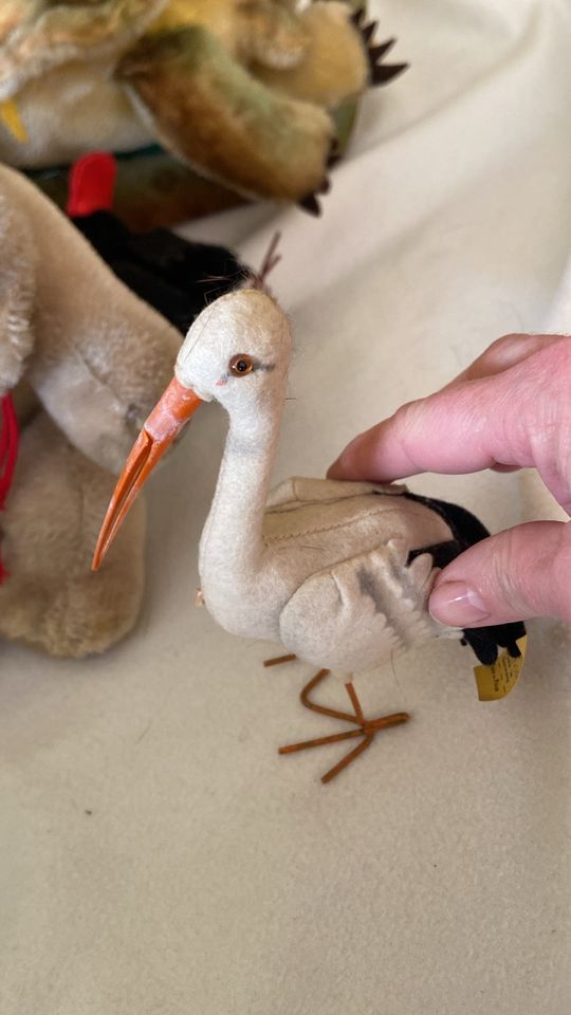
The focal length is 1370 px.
Input: Let me know the depth of the stork's head at pixel 209,373. (in millimeters)
Output: about 305 millimeters
Input: Identify whichever of the red felt piece at pixel 92,184 and the stork's orange beak lies farther from the camera.
Output: the red felt piece
Input: How far apart, point to point, are the red felt piece at pixel 92,184 and the stork's head at pixel 209,373 in millimeters?
Output: about 188 millimeters
Input: Farther one, the surface at 178,128 or the yellow ear tag at pixel 500,674?
Output: the surface at 178,128
Input: How distant is the yellow ear tag at pixel 500,674 from the stork's long neck at pixel 242,497 in millimeters?
Output: about 91 millimeters
Input: In this picture, how far from the camera is the stork's long neck in millimeters?
Output: about 326 millimeters
Input: How much is the distance from the stork's orange beak at pixel 146,458 to the surface at 34,721 in millimeters?
Output: about 124 millimeters
Input: Give the depth of the surface at 492,429 relative to the camera. (in millimeters)
Output: about 340 millimeters
